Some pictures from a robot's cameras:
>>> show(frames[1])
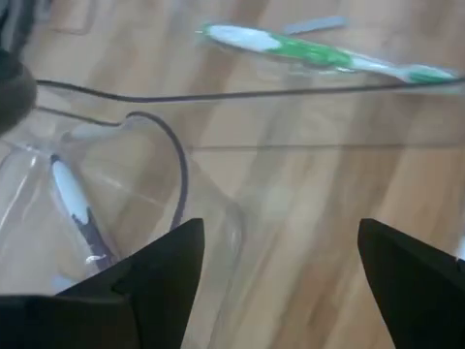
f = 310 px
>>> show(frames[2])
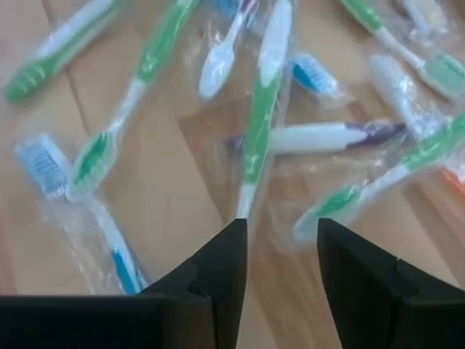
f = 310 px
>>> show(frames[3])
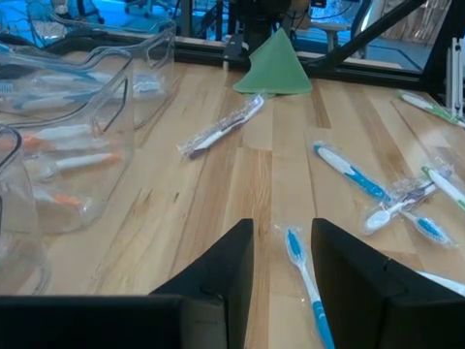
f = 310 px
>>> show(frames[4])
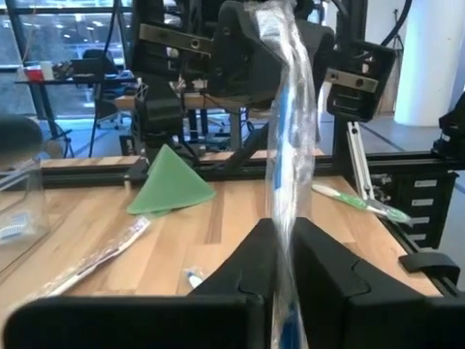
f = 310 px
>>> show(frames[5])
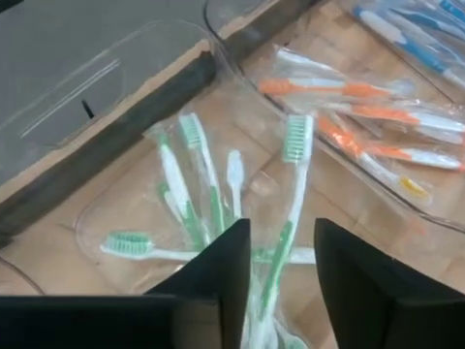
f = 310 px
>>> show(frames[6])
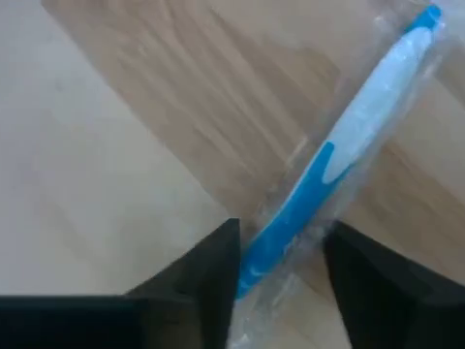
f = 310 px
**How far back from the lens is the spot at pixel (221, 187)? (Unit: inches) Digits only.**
4.3

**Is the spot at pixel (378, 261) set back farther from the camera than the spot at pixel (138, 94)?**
No.

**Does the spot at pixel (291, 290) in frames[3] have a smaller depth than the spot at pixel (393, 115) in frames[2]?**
No.

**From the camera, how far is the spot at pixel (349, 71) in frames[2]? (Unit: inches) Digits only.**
7.1

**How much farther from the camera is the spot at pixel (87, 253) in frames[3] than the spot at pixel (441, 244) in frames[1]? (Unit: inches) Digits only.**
3.7

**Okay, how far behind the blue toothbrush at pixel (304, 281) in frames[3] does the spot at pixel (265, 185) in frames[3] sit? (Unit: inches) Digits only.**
3.8

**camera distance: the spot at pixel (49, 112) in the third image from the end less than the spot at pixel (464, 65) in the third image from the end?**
No.

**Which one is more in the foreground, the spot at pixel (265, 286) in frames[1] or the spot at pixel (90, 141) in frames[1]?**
spot at pixel (265, 286) in frames[1]

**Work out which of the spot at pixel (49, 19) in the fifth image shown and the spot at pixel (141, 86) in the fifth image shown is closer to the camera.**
spot at pixel (141, 86) in the fifth image shown

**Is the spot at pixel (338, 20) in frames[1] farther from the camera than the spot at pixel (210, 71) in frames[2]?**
Yes.

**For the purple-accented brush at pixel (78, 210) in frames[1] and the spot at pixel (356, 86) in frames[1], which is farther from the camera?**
purple-accented brush at pixel (78, 210) in frames[1]

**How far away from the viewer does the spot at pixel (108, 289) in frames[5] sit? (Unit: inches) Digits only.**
9.5

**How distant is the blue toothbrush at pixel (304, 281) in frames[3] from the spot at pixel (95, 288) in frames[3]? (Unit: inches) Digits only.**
6.1

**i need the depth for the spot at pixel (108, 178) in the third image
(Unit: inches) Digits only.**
13.0

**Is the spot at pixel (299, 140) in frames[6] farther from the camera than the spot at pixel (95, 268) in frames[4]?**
No.

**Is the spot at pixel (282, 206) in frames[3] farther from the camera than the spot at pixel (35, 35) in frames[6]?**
Yes.

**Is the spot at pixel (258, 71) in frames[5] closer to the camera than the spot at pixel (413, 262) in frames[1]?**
No.

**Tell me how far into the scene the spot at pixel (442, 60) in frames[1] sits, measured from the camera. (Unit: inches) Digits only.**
7.5

